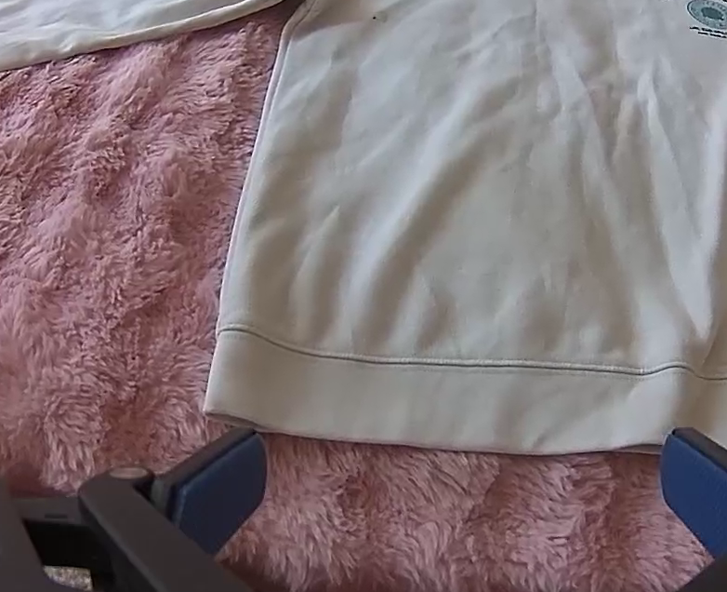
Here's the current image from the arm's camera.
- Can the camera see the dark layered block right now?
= No.
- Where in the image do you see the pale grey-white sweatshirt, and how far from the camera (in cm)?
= 538,182, 41 cm
